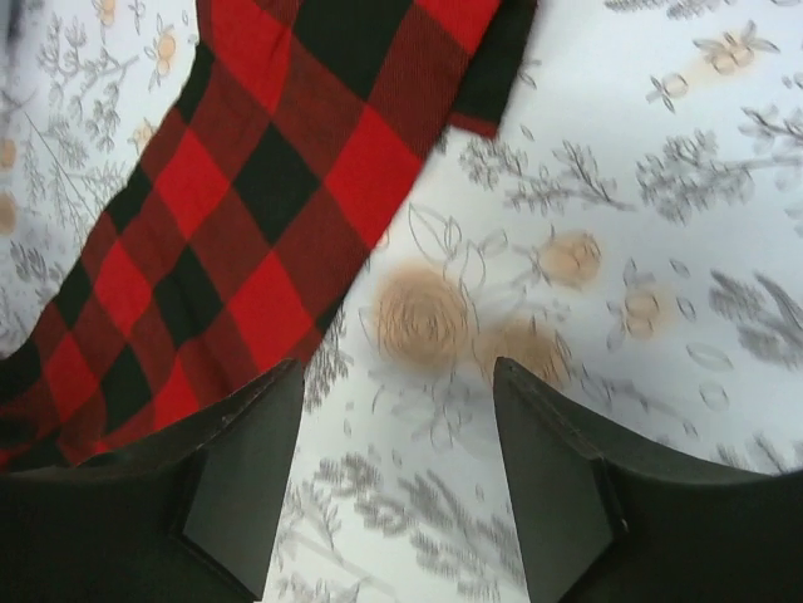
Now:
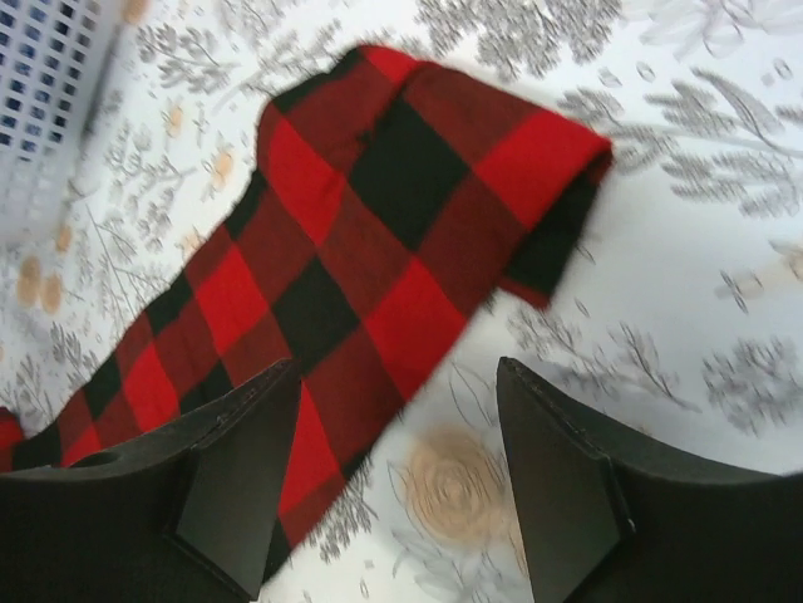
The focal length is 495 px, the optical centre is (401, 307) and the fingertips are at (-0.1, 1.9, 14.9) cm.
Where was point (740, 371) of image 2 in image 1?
[669, 166]
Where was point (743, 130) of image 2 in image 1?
out of view
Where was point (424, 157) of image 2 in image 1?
out of view
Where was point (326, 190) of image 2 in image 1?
[274, 48]
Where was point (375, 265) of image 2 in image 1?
[330, 121]
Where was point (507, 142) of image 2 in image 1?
out of view
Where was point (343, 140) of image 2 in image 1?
out of view
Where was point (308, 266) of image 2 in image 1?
[264, 135]
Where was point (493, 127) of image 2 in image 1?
out of view
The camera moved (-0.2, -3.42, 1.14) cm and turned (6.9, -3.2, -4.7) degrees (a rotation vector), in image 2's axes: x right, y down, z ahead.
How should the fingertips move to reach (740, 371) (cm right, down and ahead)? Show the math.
Match in image 1: (669, 166)
Lens distortion: small
Corrected for the turn = (669, 166) rotated by (-6.9, 3.2, 4.7) degrees = (707, 249)
Disparity in y = 249 − 371 = -122 px
Pixels from centre = 249 − 307 = -58 px
Depth = (focal length × move down − pixels from centre × move ahead) / disparity = (495 × (-3.42) − (-58) × 1.14) / (-122) = (-1692.9 − (-66.12)) / (-122) = -1626.78 / (-122) = 13.3 cm
Right of the camera = (x − centre x) × depth / focal length = (740 − 401) × 13.3 / 495 = 9.1 cm
Down from the camera = (y − centre y) × depth / focal length = (371 − 307) × 13.3 / 495 = 1.7 cm
From the fingertips = (right, down, depth) − fingertips = (9.1, 1.7, 13.3) − (-0.1, 1.9, 14.9) = (9.2, -0.2, -1.6) cm
Between the fingers? no
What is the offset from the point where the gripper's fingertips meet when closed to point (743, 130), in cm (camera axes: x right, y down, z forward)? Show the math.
Match in image 1: out of view, so can't triangulate
Estimated depth ≈ 13.5 cm
Right of the camera ≈ 9.5 cm
Down from the camera ≈ -4.9 cm
From the fingertips = (right, down, depth) − fingertips = (9.5, -4.9, 13.5) − (-0.1, 1.9, 14.9) = (9.6, -6.8, -1.4) cm
Between the fingers? no
